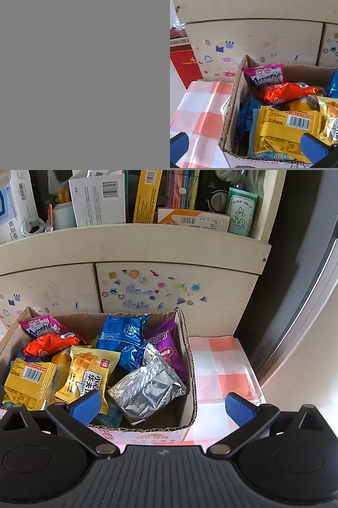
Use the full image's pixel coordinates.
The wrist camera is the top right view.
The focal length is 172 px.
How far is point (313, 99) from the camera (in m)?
0.258
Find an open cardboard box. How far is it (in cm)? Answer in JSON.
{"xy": [232, 105], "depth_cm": 24.1}
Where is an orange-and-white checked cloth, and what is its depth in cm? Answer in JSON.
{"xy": [198, 105], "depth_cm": 36.3}
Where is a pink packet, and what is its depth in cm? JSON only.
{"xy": [265, 76], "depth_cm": 30.3}
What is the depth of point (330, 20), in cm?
25.0
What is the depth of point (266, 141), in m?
0.196
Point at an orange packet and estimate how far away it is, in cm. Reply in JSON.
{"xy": [284, 92], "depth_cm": 27.2}
